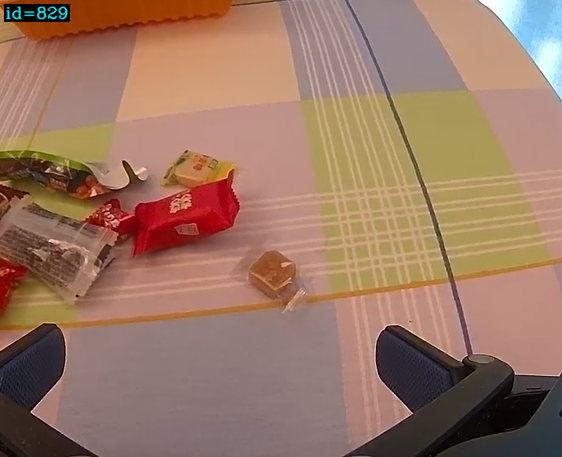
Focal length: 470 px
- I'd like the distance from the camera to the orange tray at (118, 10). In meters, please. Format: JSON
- {"estimate_m": 0.407}
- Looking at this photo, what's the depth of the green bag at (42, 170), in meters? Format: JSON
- {"estimate_m": 0.292}
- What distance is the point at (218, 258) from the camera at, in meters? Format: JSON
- {"estimate_m": 0.282}
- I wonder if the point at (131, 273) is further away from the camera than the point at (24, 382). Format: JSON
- {"estimate": true}
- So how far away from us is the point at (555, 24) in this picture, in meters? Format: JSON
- {"estimate_m": 0.833}
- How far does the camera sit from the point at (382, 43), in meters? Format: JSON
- {"estimate_m": 0.420}
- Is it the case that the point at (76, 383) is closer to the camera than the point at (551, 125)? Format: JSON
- {"estimate": true}
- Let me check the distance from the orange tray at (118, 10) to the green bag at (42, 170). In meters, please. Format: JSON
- {"estimate_m": 0.205}
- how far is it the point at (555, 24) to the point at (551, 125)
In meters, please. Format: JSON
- {"estimate_m": 0.688}
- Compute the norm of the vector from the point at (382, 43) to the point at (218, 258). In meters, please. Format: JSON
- {"estimate_m": 0.269}
